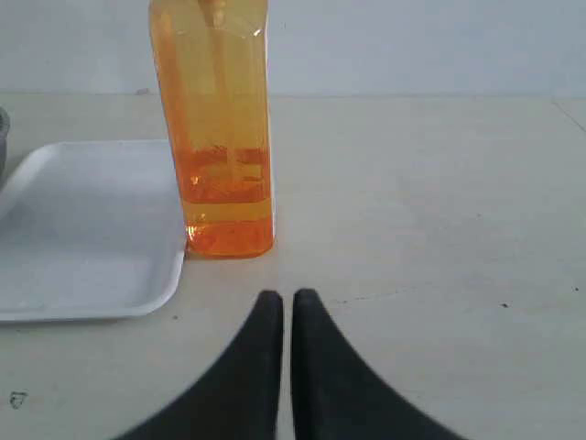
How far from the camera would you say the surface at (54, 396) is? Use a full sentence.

Looking through the camera, the surface at (54, 396) is about 10.8 inches away.

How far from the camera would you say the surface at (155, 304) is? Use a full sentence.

Looking through the camera, the surface at (155, 304) is about 13.0 inches away.

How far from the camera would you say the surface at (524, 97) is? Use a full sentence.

Looking through the camera, the surface at (524, 97) is about 25.8 inches away.

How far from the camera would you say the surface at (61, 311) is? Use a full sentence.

Looking through the camera, the surface at (61, 311) is about 12.8 inches away.

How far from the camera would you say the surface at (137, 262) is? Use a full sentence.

Looking through the camera, the surface at (137, 262) is about 14.6 inches away.

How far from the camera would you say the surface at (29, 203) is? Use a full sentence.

Looking through the camera, the surface at (29, 203) is about 17.2 inches away.

